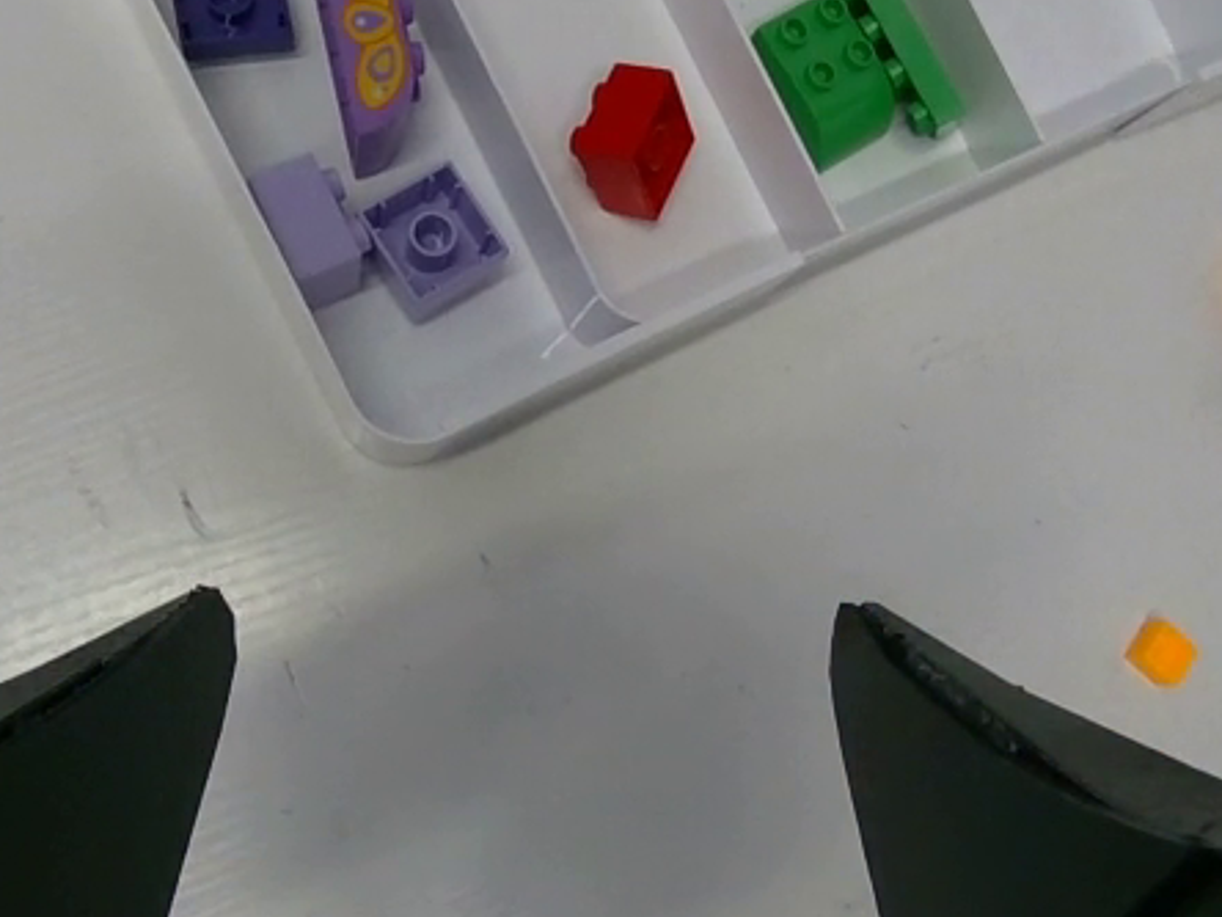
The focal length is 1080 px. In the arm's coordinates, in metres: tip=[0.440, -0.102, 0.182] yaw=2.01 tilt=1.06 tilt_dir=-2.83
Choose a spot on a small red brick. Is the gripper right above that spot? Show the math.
Small red brick: pixel (631, 133)
Spot straight below the gripper: (432, 646)
Gap right in the picture ≈ 0.049 m
Gap up in the picture ≈ 0.145 m
Picture right, in the arm's axes = (cos(yaw), sin(yaw)) = (cos(2.01), sin(2.01)) = (-0.425, 0.905)
Picture up, in the arm's axes = (-sin(yaw), cos(yaw)) = (-0.905, -0.425)
Move = gap right × picture right + gap up × picture up = 0.049 × (-0.425, 0.905) + 0.145 × (-0.905, -0.425) = (-0.152, -0.017) m
New position = tip + move = (0.440, -0.102) + (-0.152, -0.017) = (0.288, -0.119) m
Distance to move = √((-0.152)² + (-0.017)²) = 0.153 m
Lined up (within 0.02 m)? 0.153 ≥ 0.02, so no
